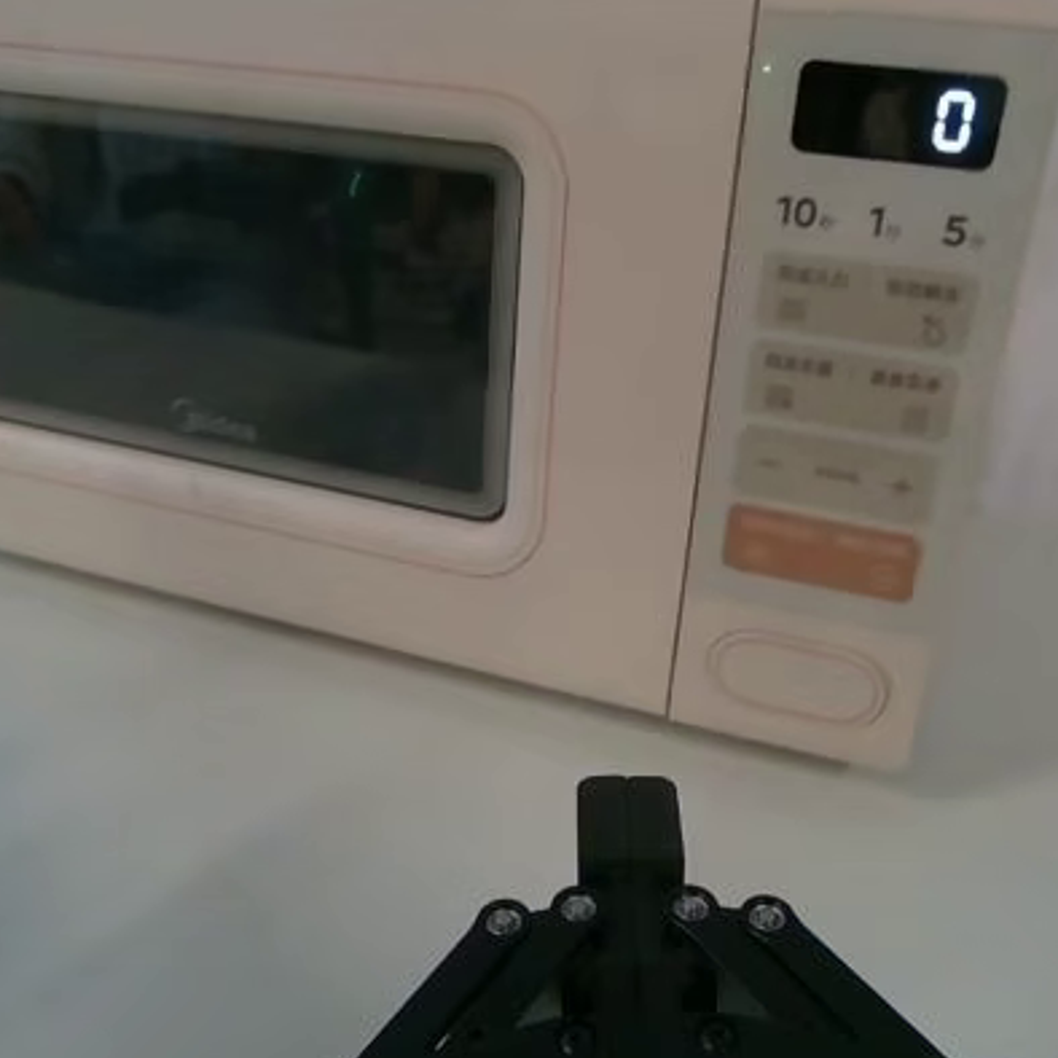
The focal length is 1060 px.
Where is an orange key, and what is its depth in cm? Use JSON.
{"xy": [823, 554], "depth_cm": 32.5}
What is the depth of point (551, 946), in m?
0.135
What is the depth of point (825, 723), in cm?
34.6
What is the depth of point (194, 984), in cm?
26.8
